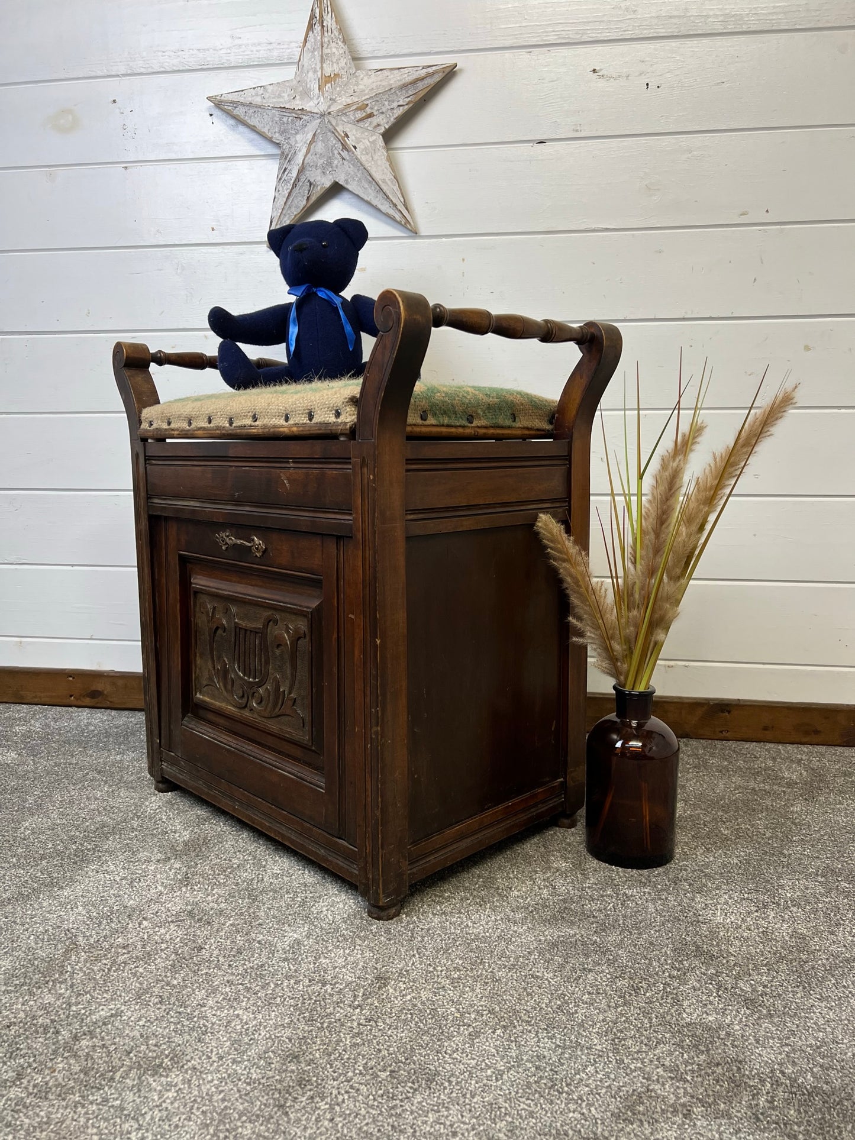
**gripper aperture needed for the amber glass bottle near <631, 783> (m)?**
0.10

**So how long's the upholstered seat cushion near <342, 412> (m)?**
0.46

**How much is the width of the blue satin ribbon bow near <327, 297> (m)?**
0.08

